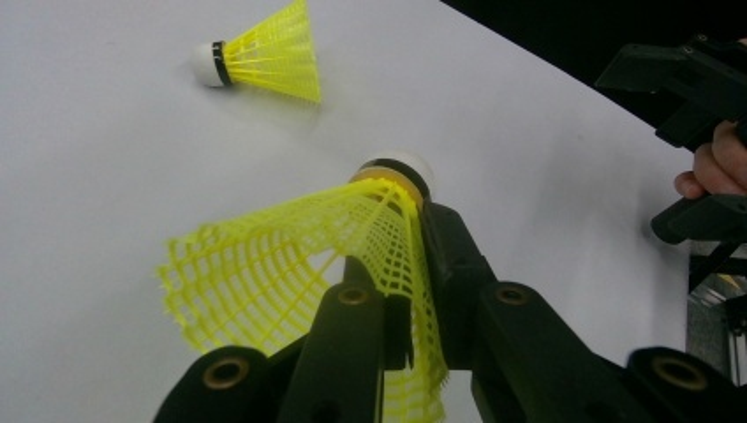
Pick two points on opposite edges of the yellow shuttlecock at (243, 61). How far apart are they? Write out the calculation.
Actual span ≈ 7.9 cm
Endpoints: (192, 70), (312, 50)
Span in pixels = √((312 − 192)² + (70 − 50)²) = 122 px
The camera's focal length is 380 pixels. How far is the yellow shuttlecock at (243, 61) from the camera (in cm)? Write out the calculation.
Distance = focal length × actual span / span in pixels = 380 × 7.9 / 122 = 24.6 cm
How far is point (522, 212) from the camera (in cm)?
26.7
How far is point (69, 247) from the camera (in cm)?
18.0
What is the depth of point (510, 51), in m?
0.372
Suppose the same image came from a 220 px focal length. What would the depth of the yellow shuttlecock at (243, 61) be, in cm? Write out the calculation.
Distance = focal length × actual span / span in pixels = 220 × 7.9 / 122 = 14.2 cm
